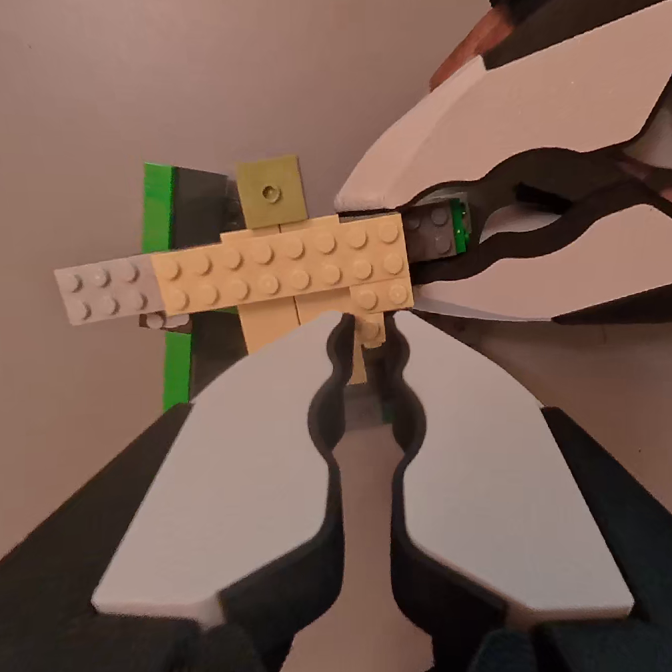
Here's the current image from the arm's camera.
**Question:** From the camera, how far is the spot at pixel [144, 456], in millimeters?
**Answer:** ~85 mm

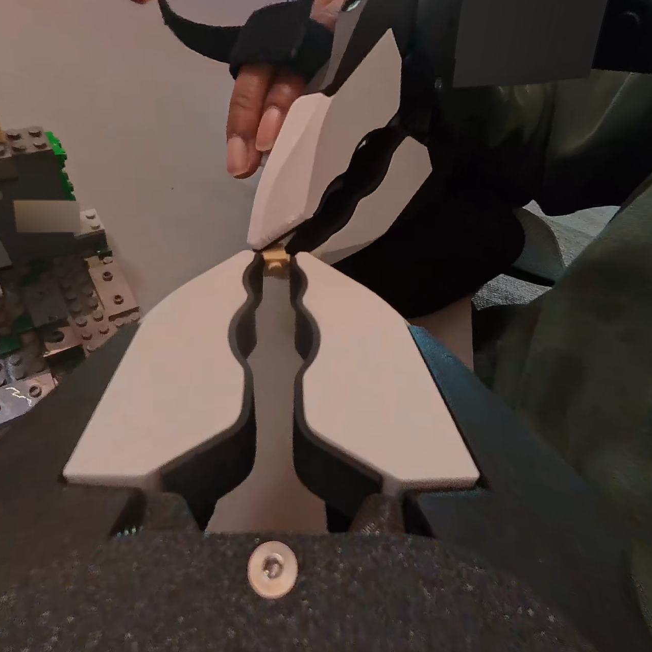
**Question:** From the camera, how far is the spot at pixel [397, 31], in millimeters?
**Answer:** ~147 mm

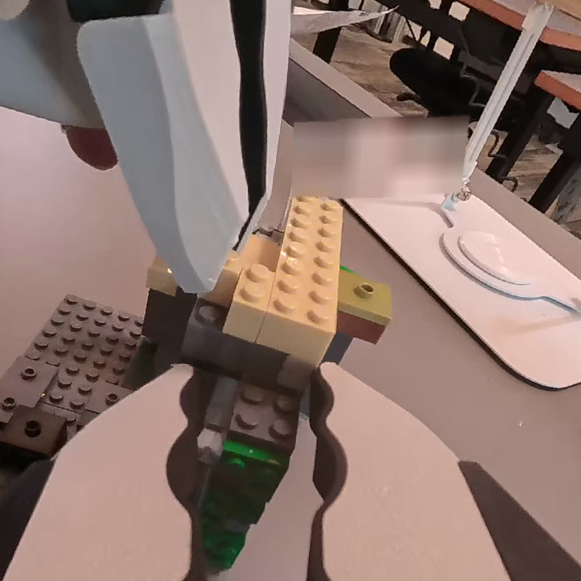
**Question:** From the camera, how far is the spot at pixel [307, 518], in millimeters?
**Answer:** ~184 mm

